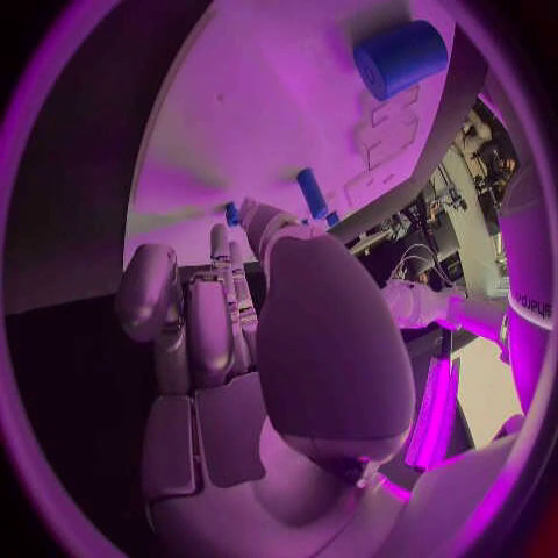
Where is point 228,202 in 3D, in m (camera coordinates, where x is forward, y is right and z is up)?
(0.130, -0.041, 0.054)

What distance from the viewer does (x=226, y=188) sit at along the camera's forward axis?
0.371 feet

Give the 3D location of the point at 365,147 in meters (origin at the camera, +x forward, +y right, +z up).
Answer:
(0.114, 0.087, 0.100)

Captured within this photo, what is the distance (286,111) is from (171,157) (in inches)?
2.81

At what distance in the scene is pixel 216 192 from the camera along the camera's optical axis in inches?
4.41

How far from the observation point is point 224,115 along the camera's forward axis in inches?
2.48

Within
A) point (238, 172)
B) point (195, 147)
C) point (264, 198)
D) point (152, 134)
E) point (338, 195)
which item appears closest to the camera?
point (152, 134)

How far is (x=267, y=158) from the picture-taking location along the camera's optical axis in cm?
10.3

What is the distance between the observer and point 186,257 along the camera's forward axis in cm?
19.2

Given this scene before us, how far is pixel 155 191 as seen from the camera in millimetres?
80

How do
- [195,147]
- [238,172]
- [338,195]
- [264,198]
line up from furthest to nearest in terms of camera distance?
[338,195] → [264,198] → [238,172] → [195,147]

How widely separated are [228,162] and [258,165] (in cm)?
2.4

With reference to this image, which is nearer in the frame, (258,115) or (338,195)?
(258,115)

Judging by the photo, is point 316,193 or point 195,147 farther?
point 316,193

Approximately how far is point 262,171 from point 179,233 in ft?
0.31

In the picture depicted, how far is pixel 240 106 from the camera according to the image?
0.06 m

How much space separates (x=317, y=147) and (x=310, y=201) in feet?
0.13

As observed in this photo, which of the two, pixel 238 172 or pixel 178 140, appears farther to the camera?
pixel 238 172

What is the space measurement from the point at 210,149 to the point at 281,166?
6.0 cm

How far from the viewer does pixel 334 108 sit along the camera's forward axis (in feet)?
0.27

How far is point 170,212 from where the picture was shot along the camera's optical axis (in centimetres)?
10.5

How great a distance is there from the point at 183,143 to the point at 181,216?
0.06m

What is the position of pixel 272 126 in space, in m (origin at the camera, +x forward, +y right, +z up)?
(0.081, -0.001, 0.077)
